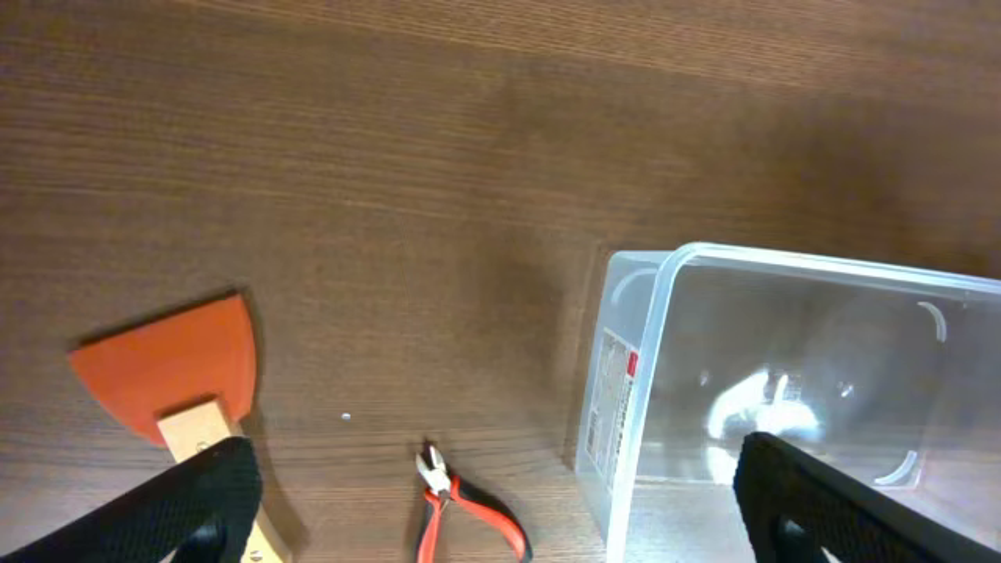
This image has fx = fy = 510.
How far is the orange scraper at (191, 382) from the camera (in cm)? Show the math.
Real size ≈ 8.7 cm
Edges: (109, 411), (256, 360)
Apparent size = √((256 - 109)² + (411 - 360)²) = 156 px
Depth = focal length × real size / apparent size = 510 × 8.7 / 156 = 28.4 cm
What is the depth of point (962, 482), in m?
0.412
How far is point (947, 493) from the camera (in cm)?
41.1
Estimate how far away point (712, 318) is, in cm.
35.4
